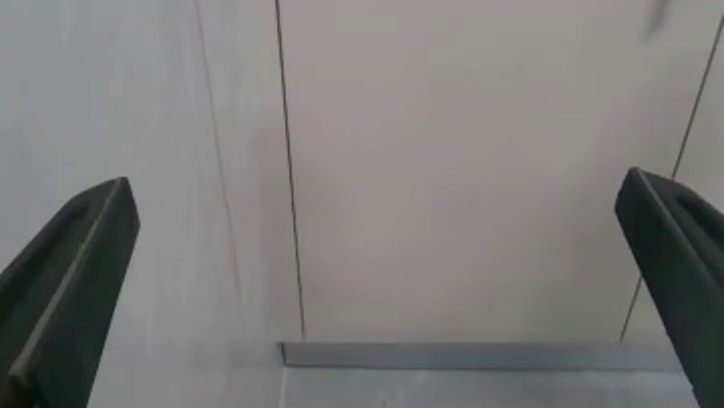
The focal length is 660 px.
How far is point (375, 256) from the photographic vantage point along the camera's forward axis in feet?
2.43

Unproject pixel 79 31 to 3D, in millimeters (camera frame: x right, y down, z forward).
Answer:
(-107, -65, 245)

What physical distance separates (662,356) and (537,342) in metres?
0.21

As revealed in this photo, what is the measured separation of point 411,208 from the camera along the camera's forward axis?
0.70 metres

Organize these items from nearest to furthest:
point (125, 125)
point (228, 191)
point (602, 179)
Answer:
point (125, 125)
point (228, 191)
point (602, 179)

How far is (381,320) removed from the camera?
79.8cm

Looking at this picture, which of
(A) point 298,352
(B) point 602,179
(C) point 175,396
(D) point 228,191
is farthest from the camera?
(A) point 298,352

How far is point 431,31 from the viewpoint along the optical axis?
1.929 ft

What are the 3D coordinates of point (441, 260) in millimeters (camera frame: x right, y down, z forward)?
(88, 64, 745)

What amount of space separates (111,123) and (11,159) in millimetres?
78

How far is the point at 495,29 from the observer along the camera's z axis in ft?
1.93

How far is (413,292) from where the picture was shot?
0.77 metres

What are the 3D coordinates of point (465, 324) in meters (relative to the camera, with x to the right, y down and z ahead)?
(0.125, 0.148, 0.805)

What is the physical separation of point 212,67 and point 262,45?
15.6 centimetres

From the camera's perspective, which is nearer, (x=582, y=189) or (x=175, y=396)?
(x=175, y=396)

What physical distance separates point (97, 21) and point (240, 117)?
0.967 feet

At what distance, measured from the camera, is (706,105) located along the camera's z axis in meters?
0.65

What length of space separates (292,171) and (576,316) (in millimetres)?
394

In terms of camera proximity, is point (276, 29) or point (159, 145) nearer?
point (159, 145)

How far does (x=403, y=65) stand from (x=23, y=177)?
17.29 inches

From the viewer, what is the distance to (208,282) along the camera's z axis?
0.46 m

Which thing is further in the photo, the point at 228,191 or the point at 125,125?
the point at 228,191

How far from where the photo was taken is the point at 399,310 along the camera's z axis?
0.79 meters
